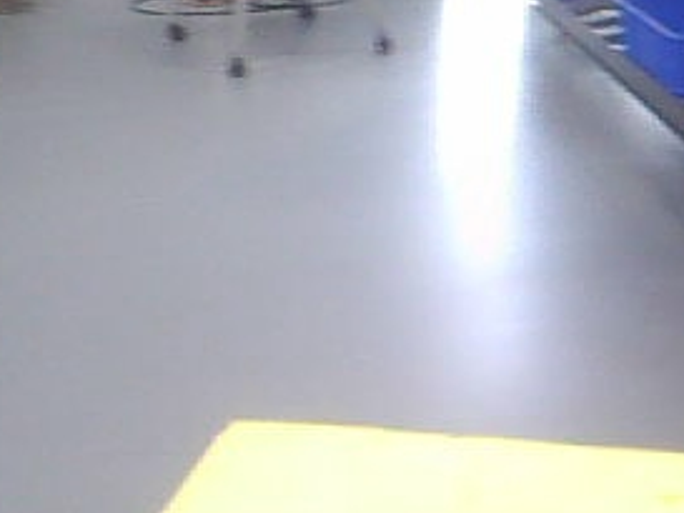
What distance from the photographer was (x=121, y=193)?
291.6 cm

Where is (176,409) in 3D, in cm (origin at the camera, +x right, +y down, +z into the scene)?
(-27.2, 25.4, 208.1)

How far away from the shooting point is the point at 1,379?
2.198 meters

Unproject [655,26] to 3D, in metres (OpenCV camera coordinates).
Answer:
(0.706, -0.523, 2.771)

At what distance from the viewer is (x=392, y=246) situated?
2613mm

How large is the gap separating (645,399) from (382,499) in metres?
2.013

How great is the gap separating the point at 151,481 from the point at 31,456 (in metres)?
0.211

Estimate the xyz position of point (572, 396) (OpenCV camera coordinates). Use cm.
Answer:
(38.7, 23.6, 204.9)

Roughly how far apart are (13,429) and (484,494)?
2.048 meters

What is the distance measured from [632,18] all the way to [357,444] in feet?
9.623

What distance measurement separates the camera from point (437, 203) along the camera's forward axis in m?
2.803

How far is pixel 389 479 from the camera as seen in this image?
0.311ft

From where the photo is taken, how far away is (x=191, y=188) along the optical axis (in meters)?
2.933

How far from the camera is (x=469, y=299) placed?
2.379 meters

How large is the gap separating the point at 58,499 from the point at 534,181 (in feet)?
4.733

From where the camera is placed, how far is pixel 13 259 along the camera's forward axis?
8.611 feet

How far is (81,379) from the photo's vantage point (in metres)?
2.187

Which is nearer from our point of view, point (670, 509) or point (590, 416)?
point (670, 509)

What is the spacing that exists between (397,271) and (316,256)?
0.613 ft
